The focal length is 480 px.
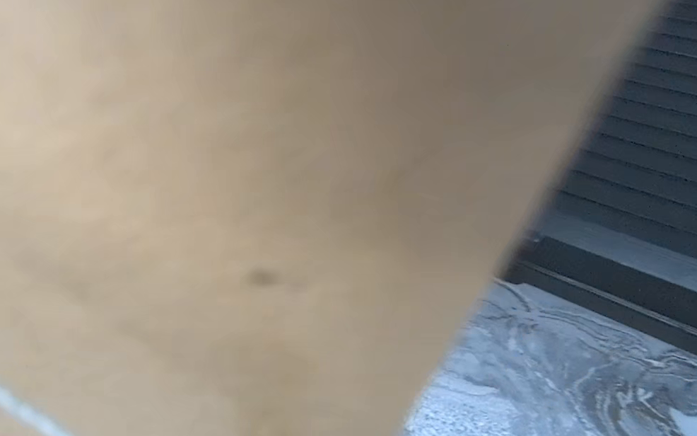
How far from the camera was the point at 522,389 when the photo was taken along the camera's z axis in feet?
1.136

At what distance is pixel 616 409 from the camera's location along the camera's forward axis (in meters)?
0.339

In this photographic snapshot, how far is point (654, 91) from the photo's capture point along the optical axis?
381 millimetres

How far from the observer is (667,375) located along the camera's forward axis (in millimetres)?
350

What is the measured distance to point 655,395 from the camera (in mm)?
343

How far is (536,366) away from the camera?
354 millimetres

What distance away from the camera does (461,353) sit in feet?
1.179

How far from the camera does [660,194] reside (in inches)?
13.15

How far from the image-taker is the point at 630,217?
32.8 centimetres

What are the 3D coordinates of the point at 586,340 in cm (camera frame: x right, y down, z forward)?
(15.9, 7.9, 36.3)

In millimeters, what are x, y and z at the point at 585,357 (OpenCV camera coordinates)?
(156, 89, 357)

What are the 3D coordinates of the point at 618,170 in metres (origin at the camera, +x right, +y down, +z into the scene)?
(0.169, -0.029, 0.346)
